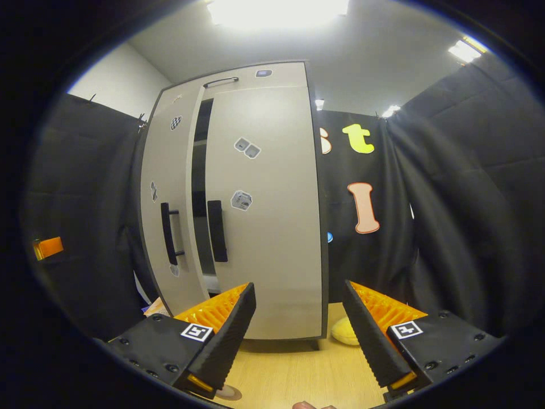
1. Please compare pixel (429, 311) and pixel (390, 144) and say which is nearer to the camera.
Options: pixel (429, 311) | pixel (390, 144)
pixel (429, 311)
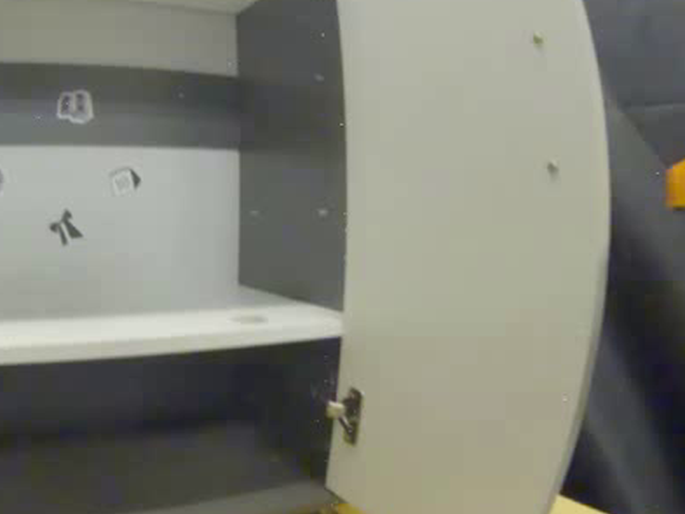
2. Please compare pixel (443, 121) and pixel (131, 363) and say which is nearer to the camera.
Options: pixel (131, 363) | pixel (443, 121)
pixel (443, 121)
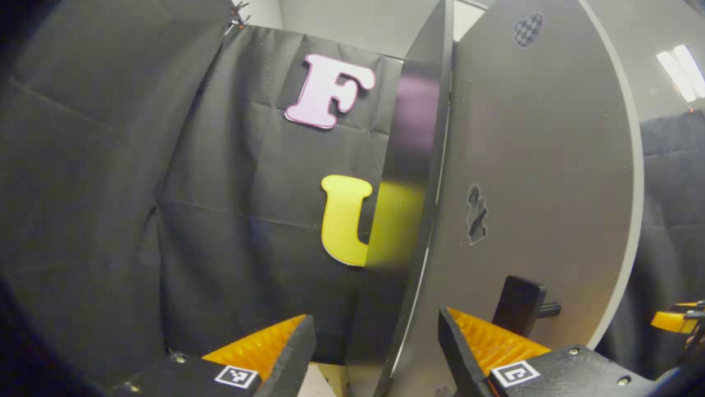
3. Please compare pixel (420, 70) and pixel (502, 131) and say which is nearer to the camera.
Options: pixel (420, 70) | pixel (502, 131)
pixel (502, 131)
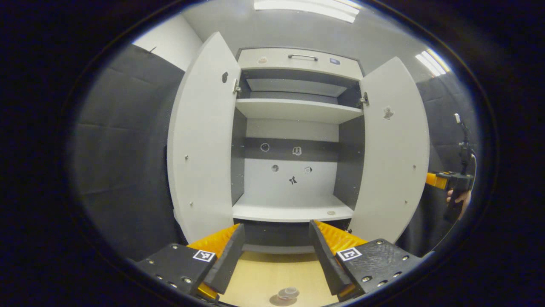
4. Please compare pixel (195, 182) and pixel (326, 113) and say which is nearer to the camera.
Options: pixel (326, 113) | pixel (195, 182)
pixel (195, 182)
